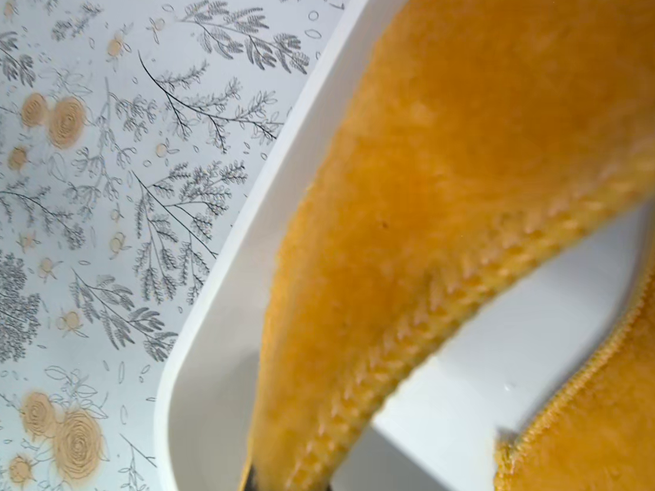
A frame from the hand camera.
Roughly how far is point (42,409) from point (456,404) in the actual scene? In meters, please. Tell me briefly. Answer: The segment joining point (42,409) and point (456,404) has a length of 0.273 m.
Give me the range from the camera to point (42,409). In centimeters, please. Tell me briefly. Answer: In this image, the depth of point (42,409) is roughly 26.3 cm.
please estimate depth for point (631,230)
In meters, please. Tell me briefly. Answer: Looking through the camera, point (631,230) is about 0.190 m away.
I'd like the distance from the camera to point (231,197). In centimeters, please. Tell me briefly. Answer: In camera coordinates, point (231,197) has a depth of 24.3 cm.
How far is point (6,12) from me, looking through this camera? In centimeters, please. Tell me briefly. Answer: The range from the camera to point (6,12) is 31.3 cm.
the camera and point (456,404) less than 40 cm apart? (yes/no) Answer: yes
